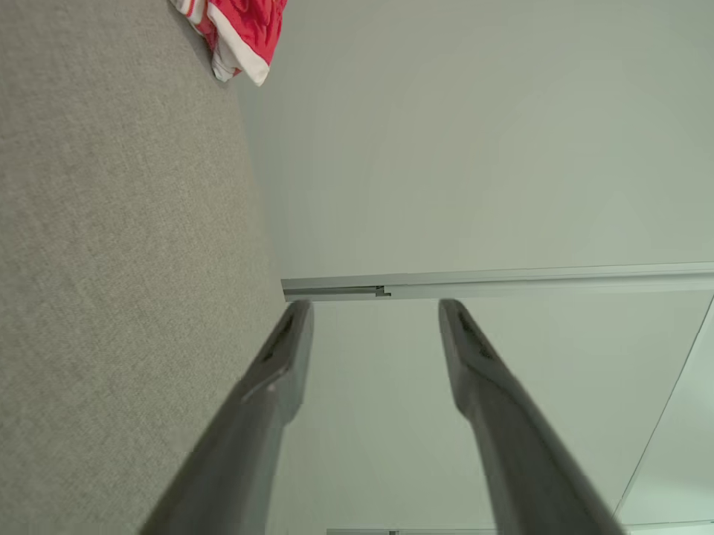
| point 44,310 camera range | 14.2 cm |
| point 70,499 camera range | 14.4 cm |
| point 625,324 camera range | 84.0 cm |
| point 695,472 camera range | 107.2 cm |
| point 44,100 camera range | 14.9 cm |
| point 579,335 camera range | 86.0 cm |
